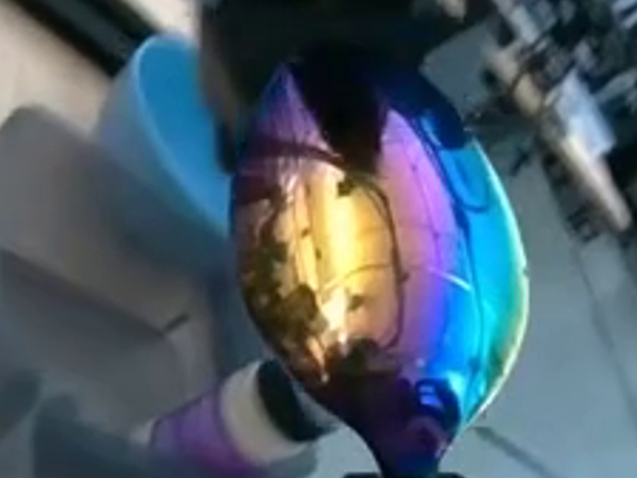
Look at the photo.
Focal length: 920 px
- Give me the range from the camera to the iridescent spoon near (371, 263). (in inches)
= 4.2
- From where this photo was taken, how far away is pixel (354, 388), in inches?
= 4.0
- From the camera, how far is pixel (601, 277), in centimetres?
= 565.5
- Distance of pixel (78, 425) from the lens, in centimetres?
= 35.8
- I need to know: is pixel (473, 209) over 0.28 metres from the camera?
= no
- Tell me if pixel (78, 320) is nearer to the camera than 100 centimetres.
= yes
